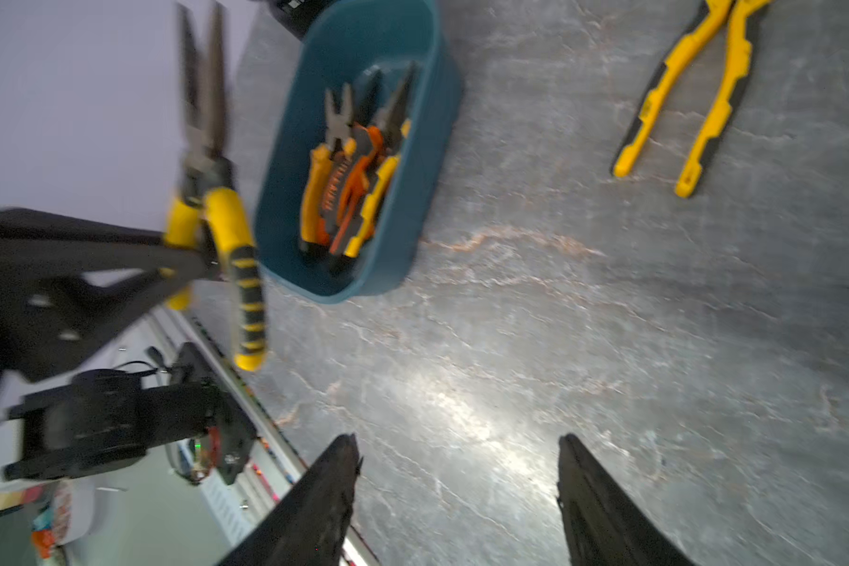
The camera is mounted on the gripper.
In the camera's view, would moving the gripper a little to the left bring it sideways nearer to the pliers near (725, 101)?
no

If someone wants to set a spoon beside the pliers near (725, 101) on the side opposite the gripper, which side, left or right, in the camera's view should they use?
right

